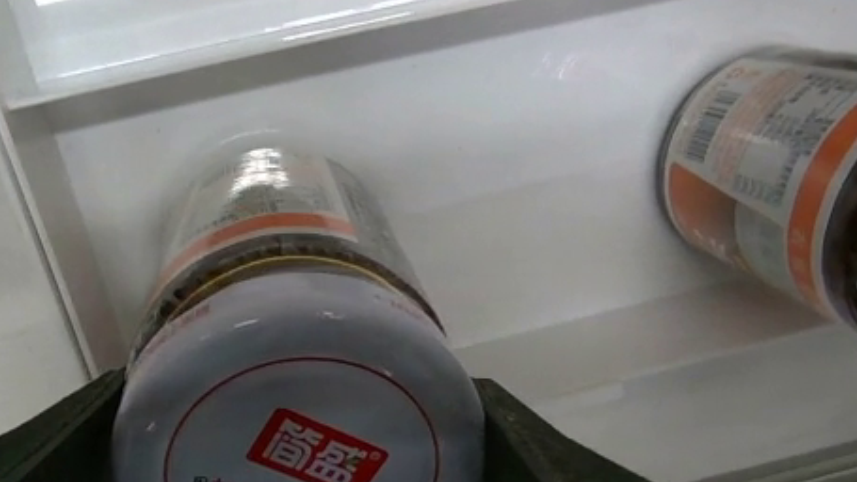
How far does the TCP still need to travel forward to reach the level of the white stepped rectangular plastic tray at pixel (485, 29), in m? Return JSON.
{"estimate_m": 0.100}
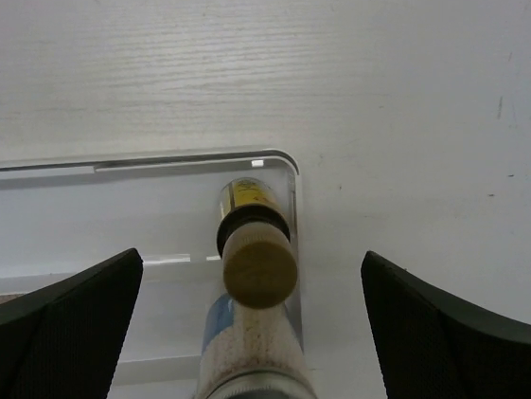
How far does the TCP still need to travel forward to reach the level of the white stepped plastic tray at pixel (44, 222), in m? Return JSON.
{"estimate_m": 0.089}
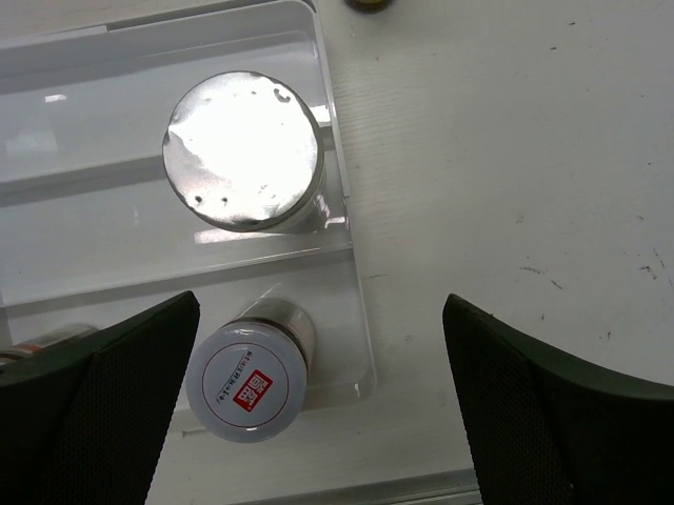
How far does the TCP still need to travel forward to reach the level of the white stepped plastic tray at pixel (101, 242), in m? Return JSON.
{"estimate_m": 0.116}
